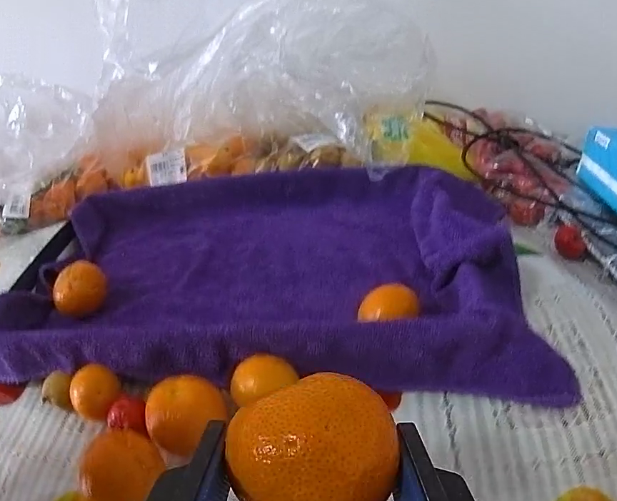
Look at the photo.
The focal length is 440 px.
Input: So how far is the surface at 433,188 from the surface at 296,310?
Output: 149 mm.
Input: At what distance from the camera does the surface at 598,33 appear?
Output: 425 mm.
Input: Could you estimate how far the surface at 131,257 is from the camera?
Output: 355 mm.
Input: Find the distance between the surface at 296,310 and the camera.
Output: 275 mm.
